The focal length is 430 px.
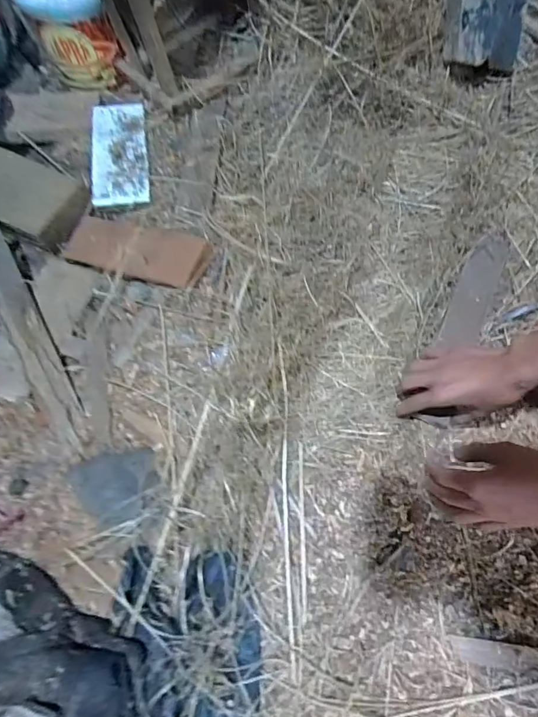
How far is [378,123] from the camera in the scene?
75.9 centimetres

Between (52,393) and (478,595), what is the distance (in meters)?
0.604

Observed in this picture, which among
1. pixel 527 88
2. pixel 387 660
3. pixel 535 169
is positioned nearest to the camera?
pixel 387 660

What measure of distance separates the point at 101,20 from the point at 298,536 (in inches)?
36.16

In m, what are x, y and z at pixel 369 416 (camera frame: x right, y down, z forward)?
(0.136, 0.075, 0.564)

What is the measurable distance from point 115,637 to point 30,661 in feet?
0.246

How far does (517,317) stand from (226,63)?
707 mm

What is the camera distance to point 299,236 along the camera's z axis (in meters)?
0.696

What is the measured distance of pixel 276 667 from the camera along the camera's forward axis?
47.5 centimetres

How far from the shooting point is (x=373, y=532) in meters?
0.510

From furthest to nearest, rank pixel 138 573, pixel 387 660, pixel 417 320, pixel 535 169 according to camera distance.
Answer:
pixel 535 169
pixel 417 320
pixel 138 573
pixel 387 660

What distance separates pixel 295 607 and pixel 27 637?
0.903 ft

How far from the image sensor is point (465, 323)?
594mm

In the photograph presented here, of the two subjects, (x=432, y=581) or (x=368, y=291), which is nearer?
(x=432, y=581)

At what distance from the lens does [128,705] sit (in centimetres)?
44.2

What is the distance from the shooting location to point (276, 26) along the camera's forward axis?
30.52 inches

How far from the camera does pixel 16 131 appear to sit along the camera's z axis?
0.821m

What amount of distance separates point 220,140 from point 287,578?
70.8 cm

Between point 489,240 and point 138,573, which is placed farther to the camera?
point 489,240

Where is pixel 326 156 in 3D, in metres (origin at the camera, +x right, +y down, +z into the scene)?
(0.103, -0.354, 0.736)

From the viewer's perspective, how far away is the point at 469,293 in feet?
1.984

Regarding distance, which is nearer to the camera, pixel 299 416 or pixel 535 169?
pixel 299 416

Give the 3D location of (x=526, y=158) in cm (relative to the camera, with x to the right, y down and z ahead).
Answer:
(44.5, -34.6, 68.7)
